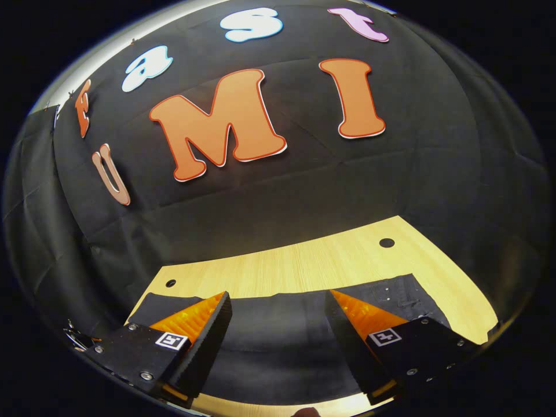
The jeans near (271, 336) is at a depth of 33.2 centimetres.
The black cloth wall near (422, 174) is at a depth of 56.7 centimetres.
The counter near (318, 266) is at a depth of 56.4 centimetres.
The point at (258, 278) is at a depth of 55.4 centimetres.
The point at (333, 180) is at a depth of 56.1 centimetres.
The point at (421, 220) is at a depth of 68.6 centimetres.
